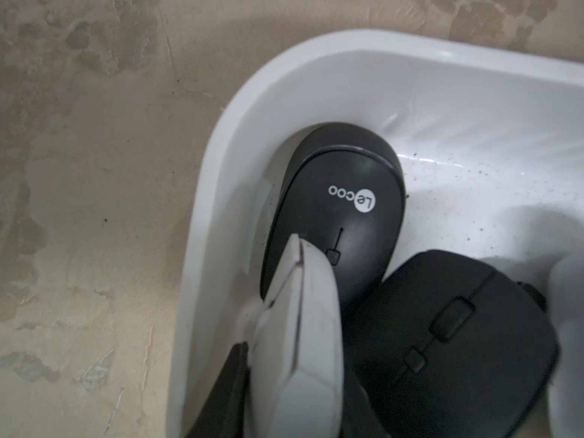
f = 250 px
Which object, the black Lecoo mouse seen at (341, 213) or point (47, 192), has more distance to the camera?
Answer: I think point (47, 192).
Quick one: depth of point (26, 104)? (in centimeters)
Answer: About 12.8 centimeters from the camera.
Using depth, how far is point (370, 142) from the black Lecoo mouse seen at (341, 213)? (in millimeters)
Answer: Around 31 millimeters, point to point.
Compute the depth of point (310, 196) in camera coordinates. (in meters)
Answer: About 0.101 meters.
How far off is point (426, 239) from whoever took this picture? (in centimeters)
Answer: Close to 13.6 centimeters.
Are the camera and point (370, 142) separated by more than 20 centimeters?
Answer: no
